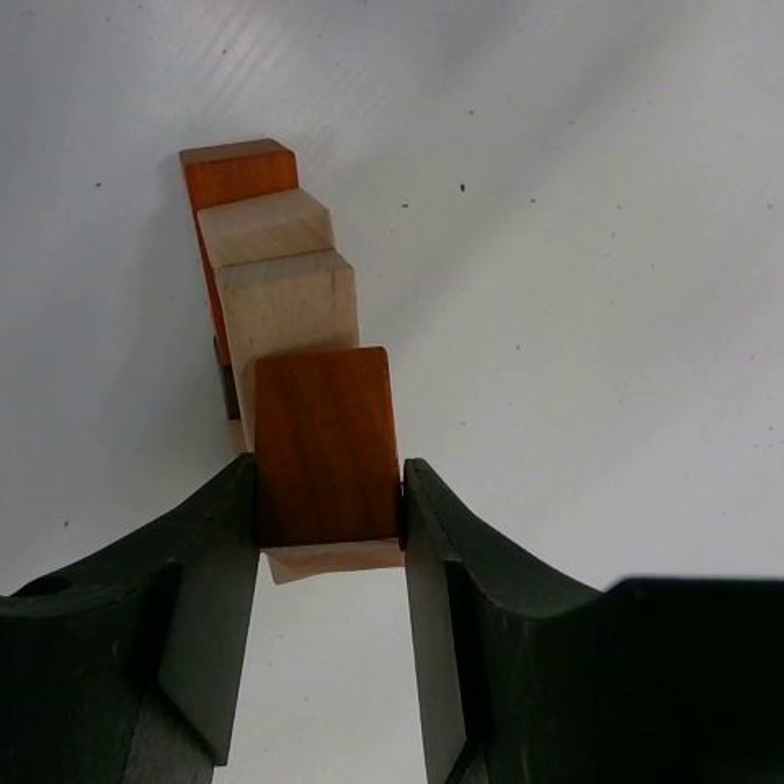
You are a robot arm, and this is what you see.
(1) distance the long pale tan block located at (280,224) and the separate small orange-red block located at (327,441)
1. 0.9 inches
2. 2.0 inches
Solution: 2
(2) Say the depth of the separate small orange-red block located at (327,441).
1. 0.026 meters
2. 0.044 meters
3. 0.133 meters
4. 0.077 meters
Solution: 3
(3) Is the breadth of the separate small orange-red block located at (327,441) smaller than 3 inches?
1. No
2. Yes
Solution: 2
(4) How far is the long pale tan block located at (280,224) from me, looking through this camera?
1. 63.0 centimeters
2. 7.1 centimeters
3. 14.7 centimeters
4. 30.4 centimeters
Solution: 3
